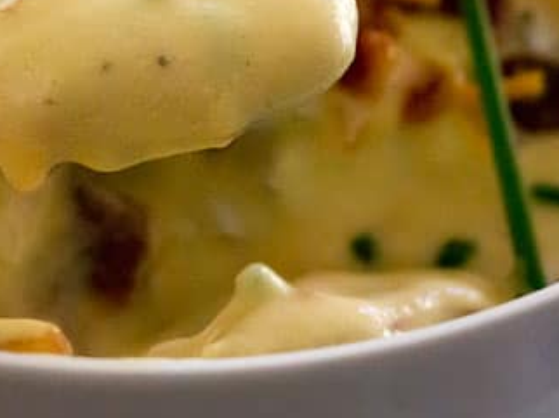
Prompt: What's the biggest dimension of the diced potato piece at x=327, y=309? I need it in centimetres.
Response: The actual length of the diced potato piece at x=327, y=309 is close to 3.4 centimeters.

